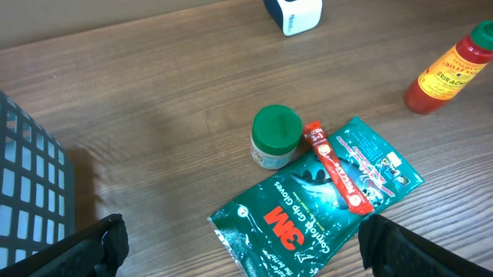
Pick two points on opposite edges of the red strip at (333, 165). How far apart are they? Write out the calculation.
True size ≈ 15.1 cm
Edges: (308, 124), (364, 214)
Apparent size = √((364 − 308)² + (214 − 124)²) = 106 px
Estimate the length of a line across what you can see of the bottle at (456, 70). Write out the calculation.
True size ≈ 5.2 cm
Edges: (443, 55), (467, 83)
Apparent size = √((467 − 443)² + (83 − 55)²) = 37 px
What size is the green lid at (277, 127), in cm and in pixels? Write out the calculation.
True size ≈ 6.9 cm
Edges: (271, 153), (283, 105)
Apparent size = √((283 − 271)² + (153 − 105)²) = 49 px
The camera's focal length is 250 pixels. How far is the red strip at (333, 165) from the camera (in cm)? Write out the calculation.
Depth = focal length × true size ÷ apparent size = 250 × 15.1 ÷ 106 = 35.6 cm
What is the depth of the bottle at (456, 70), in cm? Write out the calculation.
Depth = focal length × true size ÷ apparent size = 250 × 5.2 ÷ 37 = 35.1 cm
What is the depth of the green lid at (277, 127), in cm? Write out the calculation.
Depth = focal length × true size ÷ apparent size = 250 × 6.9 ÷ 49 = 35.2 cm
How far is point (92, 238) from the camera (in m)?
0.075
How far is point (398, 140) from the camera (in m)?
0.411
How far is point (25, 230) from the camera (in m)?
0.244
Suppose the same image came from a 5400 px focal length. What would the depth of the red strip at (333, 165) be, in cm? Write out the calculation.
Depth = focal length × true size ÷ apparent size = 5400 × 15.1 ÷ 106 = 769.2 cm
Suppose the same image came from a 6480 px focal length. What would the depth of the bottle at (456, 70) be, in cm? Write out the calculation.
Depth = focal length × true size ÷ apparent size = 6480 × 5.2 ÷ 37 = 910.7 cm
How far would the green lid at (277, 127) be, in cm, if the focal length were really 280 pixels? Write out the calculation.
Depth = focal length × true size ÷ apparent size = 280 × 6.9 ÷ 49 = 39.4 cm
